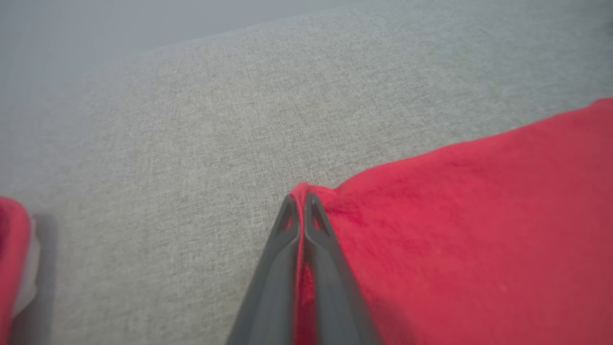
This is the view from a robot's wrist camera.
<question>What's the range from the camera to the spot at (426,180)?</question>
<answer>The depth is 10.2 cm.</answer>
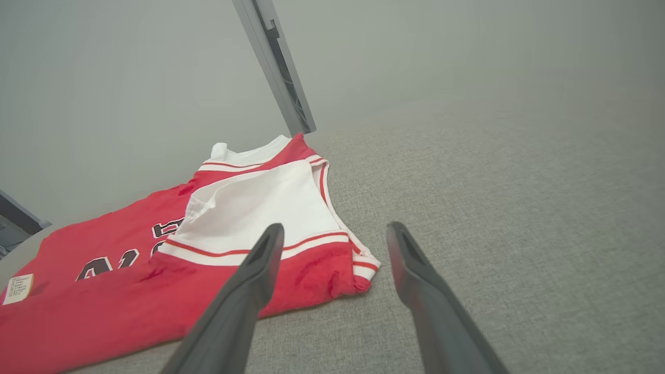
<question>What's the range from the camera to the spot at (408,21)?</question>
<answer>The depth is 52.5 cm.</answer>
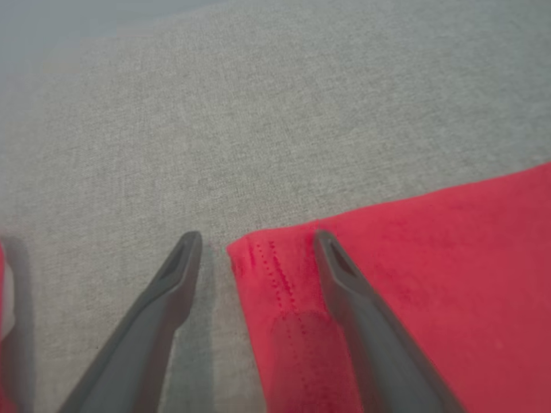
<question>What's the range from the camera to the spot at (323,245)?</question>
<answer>The depth is 9.3 cm.</answer>
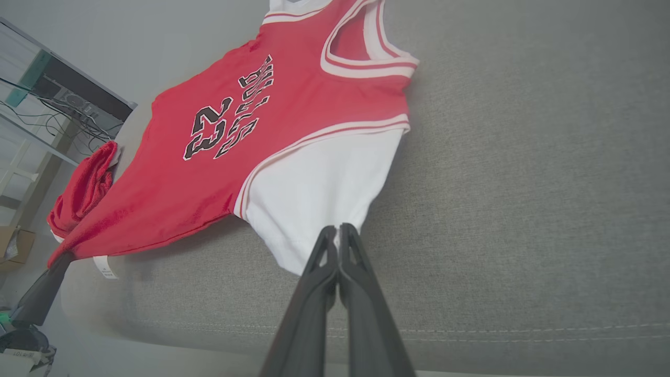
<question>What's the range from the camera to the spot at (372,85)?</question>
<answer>The depth is 22.4 cm.</answer>
